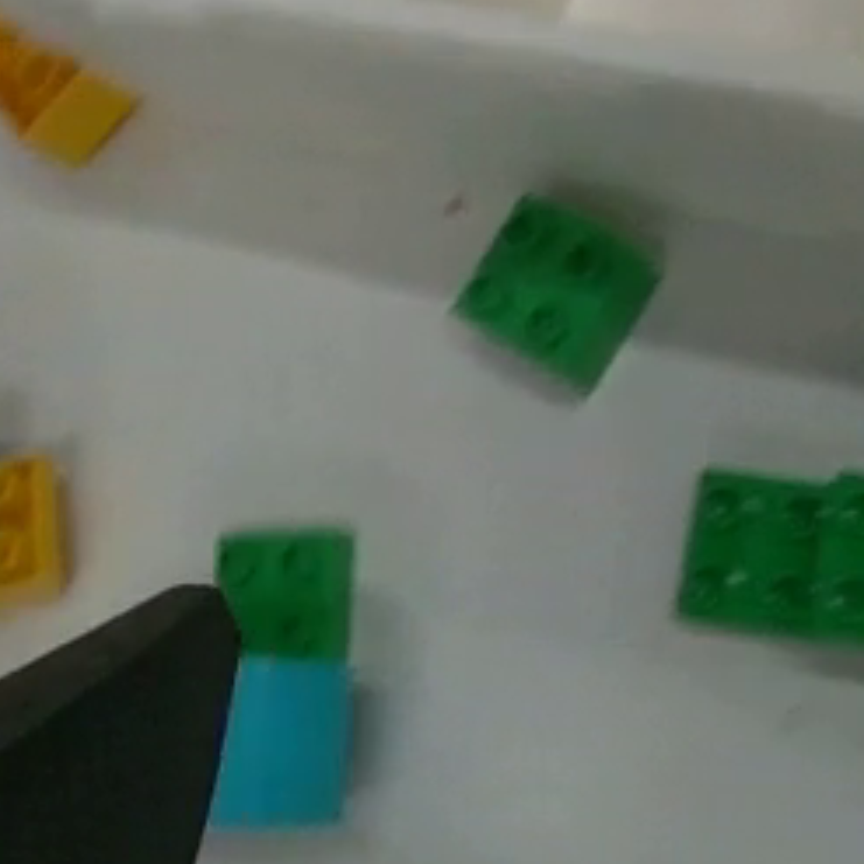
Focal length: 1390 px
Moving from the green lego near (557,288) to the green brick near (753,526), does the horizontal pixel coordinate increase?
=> yes
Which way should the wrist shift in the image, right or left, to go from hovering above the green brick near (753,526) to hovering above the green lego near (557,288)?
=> left
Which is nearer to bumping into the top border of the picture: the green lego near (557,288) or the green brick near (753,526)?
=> the green lego
